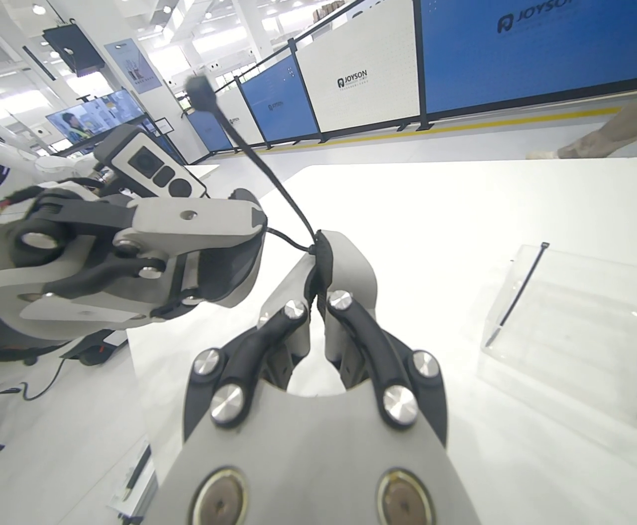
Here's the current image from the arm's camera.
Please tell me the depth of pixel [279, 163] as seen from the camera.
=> Roughly 285.9 cm.
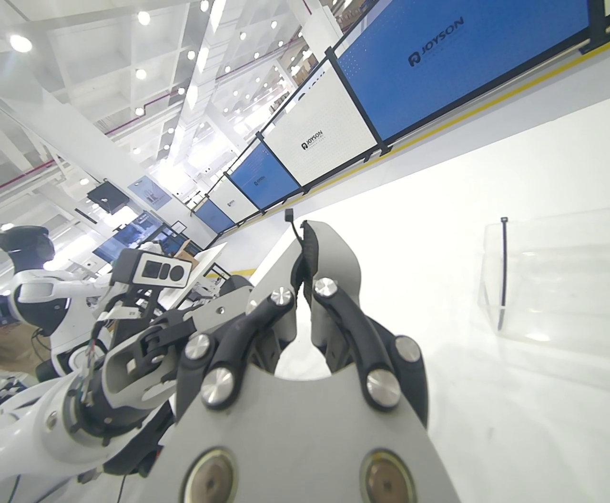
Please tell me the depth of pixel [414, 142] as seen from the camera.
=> Roughly 207.5 cm.
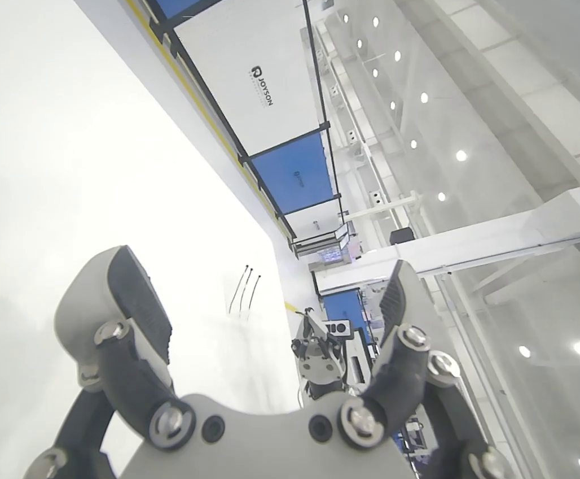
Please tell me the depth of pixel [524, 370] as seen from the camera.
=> Roughly 393.5 cm.
